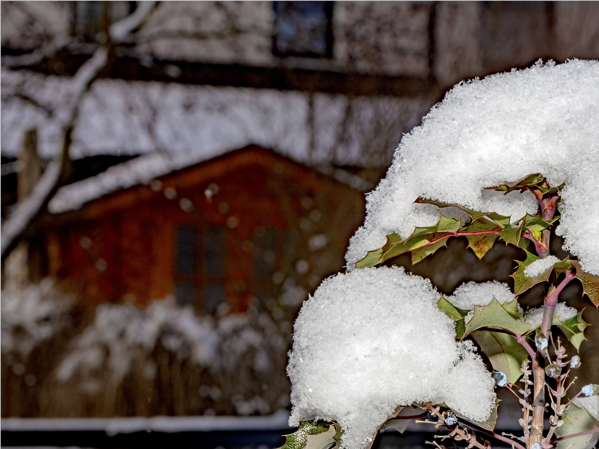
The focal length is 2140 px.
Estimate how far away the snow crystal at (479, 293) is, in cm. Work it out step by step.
Edge pixels: (448, 300), (509, 287)
Physical span ≈ 3.2 cm
Span in the image = √((509 − 448)² + (300 − 287)²) = 62 px
Distance = focal length × physical span ÷ span in the image = 2140 × 3.2 ÷ 62 = 110.5 cm
